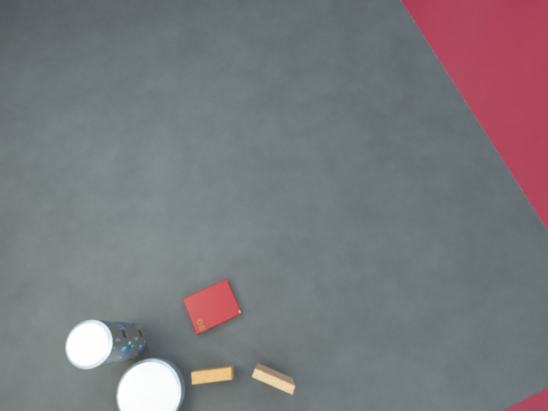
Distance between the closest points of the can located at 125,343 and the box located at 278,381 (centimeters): 16.1 cm
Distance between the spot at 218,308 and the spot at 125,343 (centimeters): 13.6 cm
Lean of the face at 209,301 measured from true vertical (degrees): 90 deg
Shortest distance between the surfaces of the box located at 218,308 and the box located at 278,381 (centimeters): 7.1 cm
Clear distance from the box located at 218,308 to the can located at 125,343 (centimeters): 6.8 cm
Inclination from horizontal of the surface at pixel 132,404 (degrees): 0 deg
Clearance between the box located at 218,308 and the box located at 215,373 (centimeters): 4.7 cm
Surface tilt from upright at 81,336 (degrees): 90 deg
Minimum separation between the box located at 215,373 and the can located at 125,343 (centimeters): 8.1 cm
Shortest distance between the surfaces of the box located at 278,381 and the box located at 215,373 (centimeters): 3.0 cm
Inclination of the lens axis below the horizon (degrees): 73 deg
